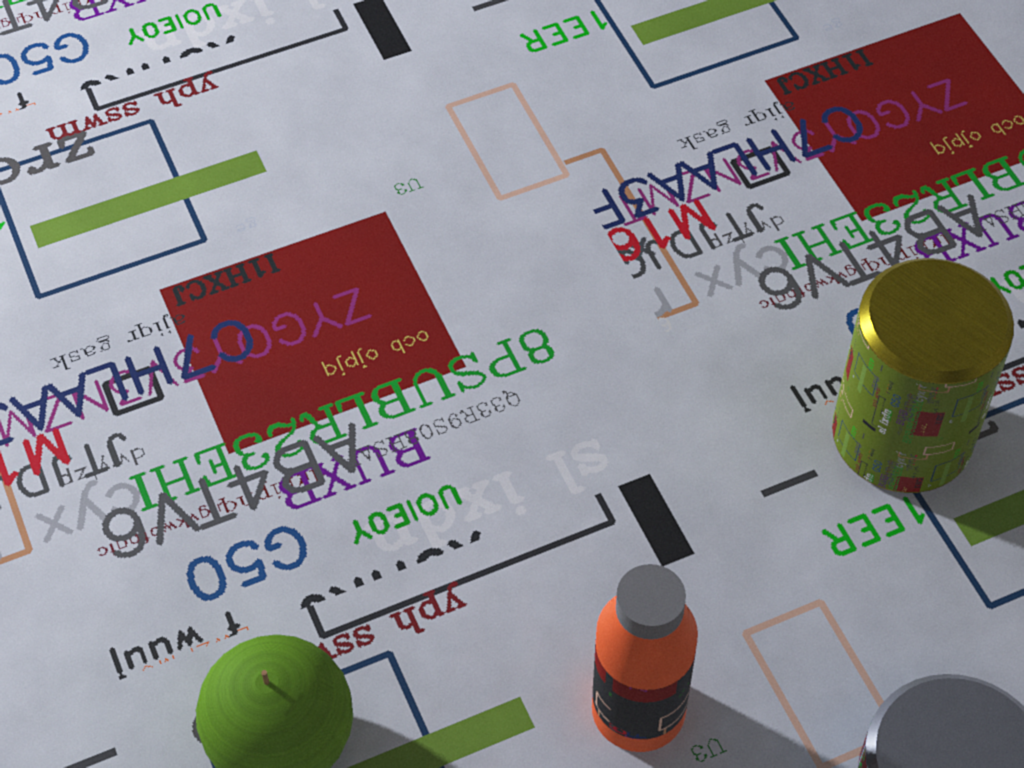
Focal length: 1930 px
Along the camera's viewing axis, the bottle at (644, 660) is 33.4 inches out.
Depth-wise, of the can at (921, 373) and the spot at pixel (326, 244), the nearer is the can at (921, 373).
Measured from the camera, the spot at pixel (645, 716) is 34.9 inches away.
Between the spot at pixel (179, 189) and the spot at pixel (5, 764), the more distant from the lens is the spot at pixel (179, 189).
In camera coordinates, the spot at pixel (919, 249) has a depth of 42.8 inches.
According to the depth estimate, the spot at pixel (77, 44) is 46.5 inches from the camera.
